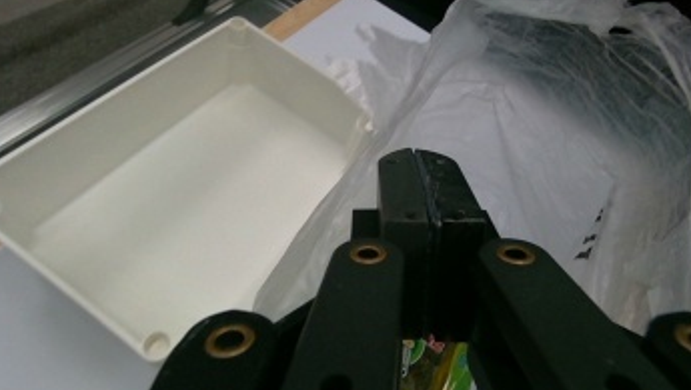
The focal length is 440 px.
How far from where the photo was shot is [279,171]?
47.0cm

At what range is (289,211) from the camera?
0.448 m

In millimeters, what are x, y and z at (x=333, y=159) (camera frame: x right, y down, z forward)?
(-13, -41, 490)

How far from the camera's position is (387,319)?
6.0 centimetres

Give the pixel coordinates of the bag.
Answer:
(565, 121)

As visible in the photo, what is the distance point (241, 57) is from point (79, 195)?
8.45 inches

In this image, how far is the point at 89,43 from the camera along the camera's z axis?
1389 mm

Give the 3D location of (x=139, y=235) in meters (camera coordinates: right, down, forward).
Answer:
(-0.186, 0.036, 0.405)

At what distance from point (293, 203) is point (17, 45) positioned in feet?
4.416

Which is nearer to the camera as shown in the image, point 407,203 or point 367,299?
point 367,299

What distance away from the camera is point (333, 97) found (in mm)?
456

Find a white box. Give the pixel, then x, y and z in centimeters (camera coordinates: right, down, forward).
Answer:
(165,171), at (-17.9, -2.4, 44.3)

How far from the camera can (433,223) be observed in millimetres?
80

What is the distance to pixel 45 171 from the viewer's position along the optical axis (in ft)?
1.200

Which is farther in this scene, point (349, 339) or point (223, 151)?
point (223, 151)

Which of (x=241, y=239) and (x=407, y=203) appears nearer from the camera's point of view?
(x=407, y=203)

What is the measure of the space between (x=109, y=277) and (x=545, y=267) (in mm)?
395

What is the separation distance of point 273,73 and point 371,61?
0.527 ft

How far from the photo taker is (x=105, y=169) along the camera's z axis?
0.421 m
